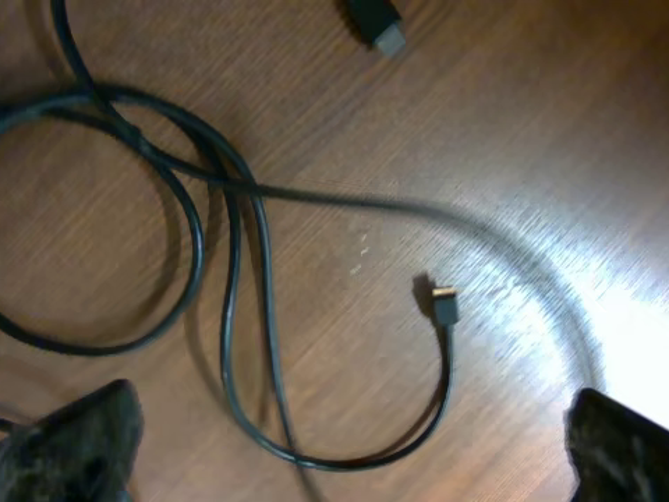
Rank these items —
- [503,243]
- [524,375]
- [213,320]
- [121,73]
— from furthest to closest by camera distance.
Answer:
[524,375] > [503,243] > [213,320] > [121,73]

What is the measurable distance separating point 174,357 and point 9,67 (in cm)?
16.8

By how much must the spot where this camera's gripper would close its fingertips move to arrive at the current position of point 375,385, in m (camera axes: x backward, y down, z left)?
(-0.198, 0.053, -0.022)

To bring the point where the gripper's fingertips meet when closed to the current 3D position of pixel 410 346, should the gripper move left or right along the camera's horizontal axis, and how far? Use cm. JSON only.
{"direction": "right", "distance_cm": 4.5}

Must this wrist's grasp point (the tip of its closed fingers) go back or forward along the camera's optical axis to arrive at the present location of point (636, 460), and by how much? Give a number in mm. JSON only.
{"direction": "back", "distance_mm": 23}

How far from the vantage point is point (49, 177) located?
23.5 cm

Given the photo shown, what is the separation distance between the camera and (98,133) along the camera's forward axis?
0.234m

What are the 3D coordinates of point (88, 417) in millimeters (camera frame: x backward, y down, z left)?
(-79, 29, 42)

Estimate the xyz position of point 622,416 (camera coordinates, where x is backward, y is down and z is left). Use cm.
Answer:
(-7.6, 2.9, -5.0)

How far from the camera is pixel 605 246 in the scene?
30.0cm

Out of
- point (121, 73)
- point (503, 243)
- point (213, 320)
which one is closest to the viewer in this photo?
point (121, 73)

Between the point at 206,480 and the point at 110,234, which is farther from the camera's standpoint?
the point at 206,480

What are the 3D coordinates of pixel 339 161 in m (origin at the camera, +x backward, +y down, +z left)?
(-0.258, -0.051, -0.003)

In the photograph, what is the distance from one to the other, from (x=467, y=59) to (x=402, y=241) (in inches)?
4.44

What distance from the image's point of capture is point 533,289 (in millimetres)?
297

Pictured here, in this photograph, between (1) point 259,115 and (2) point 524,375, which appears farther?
(2) point 524,375

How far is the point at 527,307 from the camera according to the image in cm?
30.0

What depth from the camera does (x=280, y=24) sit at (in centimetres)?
23.7

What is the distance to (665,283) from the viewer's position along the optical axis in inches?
12.40

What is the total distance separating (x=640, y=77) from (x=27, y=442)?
1.145ft

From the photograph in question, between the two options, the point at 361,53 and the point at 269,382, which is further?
the point at 269,382

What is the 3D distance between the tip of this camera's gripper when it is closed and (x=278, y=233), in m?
0.176

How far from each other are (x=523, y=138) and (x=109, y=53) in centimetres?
23.4

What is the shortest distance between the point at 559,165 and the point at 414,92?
0.352ft

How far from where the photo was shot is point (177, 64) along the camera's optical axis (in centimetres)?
23.4

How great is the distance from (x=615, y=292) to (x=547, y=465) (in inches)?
5.51

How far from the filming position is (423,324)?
0.947 feet
